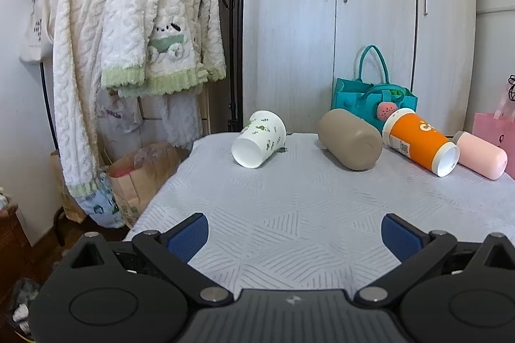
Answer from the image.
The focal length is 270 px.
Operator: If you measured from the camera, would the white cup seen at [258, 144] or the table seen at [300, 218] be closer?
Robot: the table
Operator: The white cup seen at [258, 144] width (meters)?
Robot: 0.062 meters
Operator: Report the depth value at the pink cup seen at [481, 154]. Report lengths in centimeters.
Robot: 39.6 centimeters
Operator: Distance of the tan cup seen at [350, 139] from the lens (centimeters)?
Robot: 38.1 centimeters
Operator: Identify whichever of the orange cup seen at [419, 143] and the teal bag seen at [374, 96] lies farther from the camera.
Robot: the teal bag
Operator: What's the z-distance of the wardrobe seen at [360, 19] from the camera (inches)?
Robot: 36.1 inches
